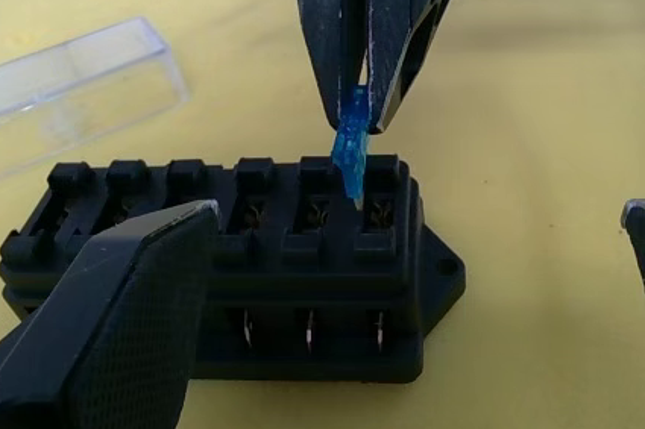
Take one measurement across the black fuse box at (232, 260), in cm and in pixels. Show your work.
True size ~ 4.7 cm
Endpoints: (232, 170), (232, 378)
Size in the image = 378 - 170 = 208 px
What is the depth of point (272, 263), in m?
0.121
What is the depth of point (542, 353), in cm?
13.0
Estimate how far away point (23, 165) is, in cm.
19.9
